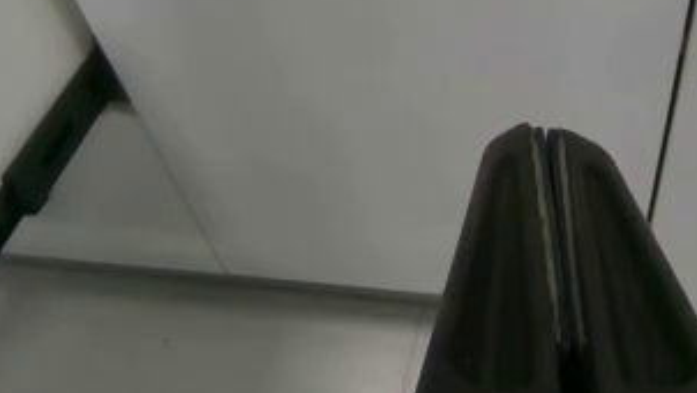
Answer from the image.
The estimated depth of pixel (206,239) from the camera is 74.0 centimeters.
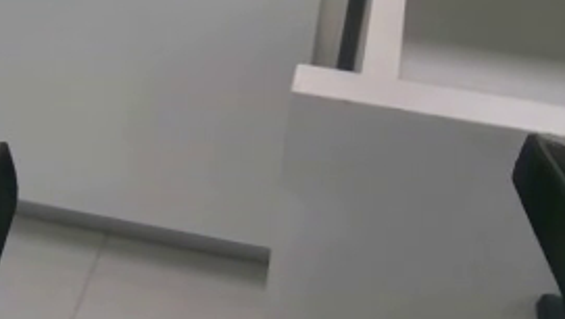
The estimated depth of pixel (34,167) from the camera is 69.5 centimeters.
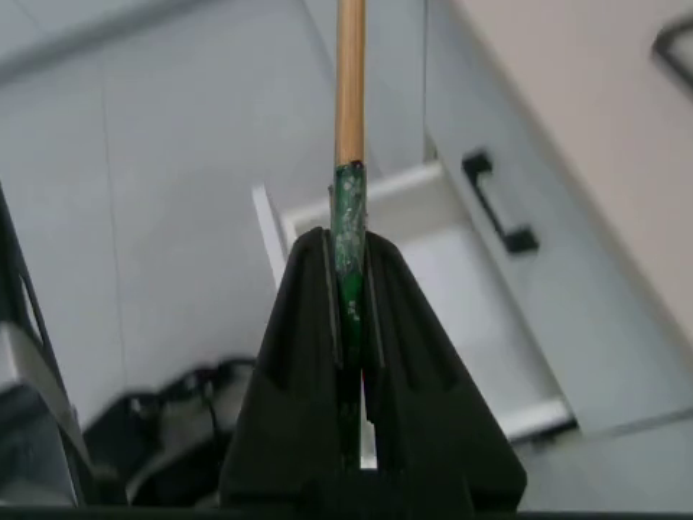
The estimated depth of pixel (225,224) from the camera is 125.3 centimeters.
